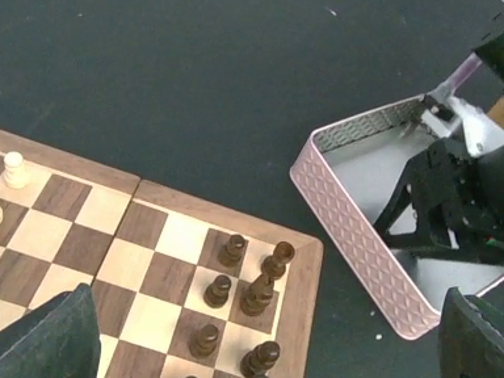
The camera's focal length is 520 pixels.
Prompt: If I wanted my jaws lined up with the board at pixel (105, 229), how far would I slide sideways? A rough figure will do. Say it as you would aloud.
Response: left by one hundred eleven millimetres

Prompt: fingertips to the board at pixel (105, 229), forward component along the gripper's pointing direction only? A rough figure will do. Say it as you would aloud.
Response: two hundred twelve millimetres

